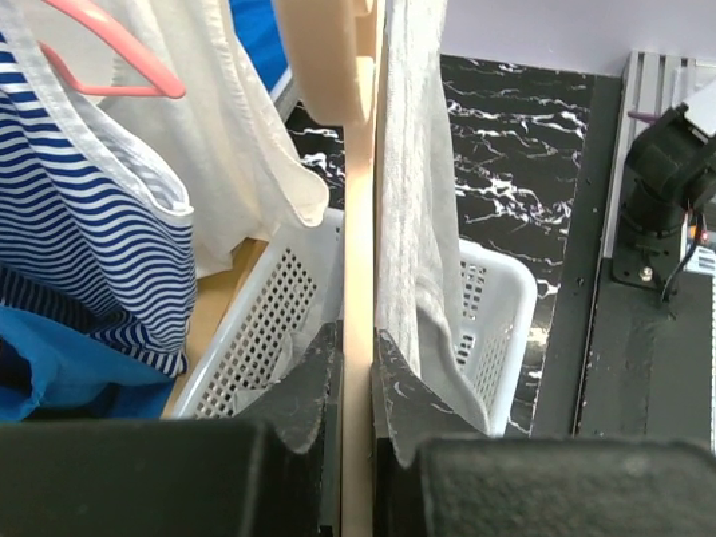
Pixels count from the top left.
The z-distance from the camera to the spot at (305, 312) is 59.5 cm.
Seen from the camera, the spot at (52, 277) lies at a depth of 43.1 cm.
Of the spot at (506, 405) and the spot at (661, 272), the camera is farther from the spot at (661, 272).
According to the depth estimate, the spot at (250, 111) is 38.3 cm from the camera.
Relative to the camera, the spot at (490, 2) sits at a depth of 78.3 cm.
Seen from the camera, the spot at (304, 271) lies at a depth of 57.9 cm.
